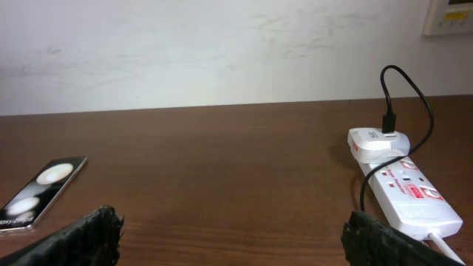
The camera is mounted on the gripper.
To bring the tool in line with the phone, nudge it left.
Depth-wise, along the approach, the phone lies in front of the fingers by 18.9cm.
